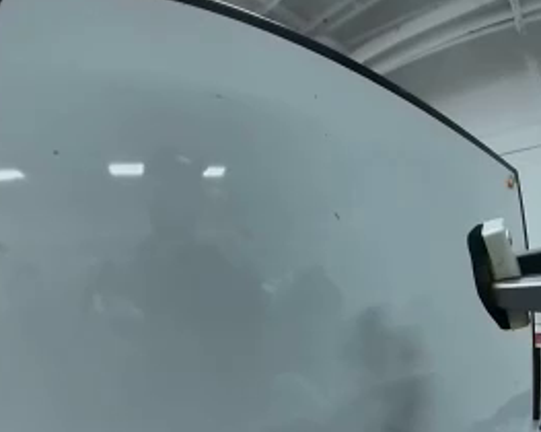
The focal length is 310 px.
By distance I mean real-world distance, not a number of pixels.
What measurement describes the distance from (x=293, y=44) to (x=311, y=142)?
0.515 feet

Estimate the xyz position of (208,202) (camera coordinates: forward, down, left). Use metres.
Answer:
(0.321, -0.014, 0.061)

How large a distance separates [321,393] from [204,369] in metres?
0.143

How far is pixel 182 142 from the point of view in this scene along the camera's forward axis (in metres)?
0.326

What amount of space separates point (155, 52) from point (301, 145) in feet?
0.644

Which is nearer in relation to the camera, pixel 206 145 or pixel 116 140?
pixel 116 140

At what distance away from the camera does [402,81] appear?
2289 mm

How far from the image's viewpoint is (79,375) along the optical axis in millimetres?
221

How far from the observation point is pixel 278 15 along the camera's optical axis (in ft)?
7.715

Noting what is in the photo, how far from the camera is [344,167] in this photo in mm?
427

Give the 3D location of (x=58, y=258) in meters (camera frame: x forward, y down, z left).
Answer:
(0.245, 0.026, 0.177)

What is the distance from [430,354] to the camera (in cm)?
42.0

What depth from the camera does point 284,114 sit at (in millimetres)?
400

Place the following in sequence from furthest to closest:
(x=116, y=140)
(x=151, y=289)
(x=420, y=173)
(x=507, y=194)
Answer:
(x=507, y=194), (x=420, y=173), (x=116, y=140), (x=151, y=289)

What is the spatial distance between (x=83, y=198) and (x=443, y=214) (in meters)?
0.545

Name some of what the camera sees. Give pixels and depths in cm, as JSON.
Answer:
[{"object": "whiteboard", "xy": [186, 293], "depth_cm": 28.4}]

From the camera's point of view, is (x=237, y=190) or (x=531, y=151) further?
(x=531, y=151)

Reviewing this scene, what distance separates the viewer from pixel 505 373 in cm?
54.2
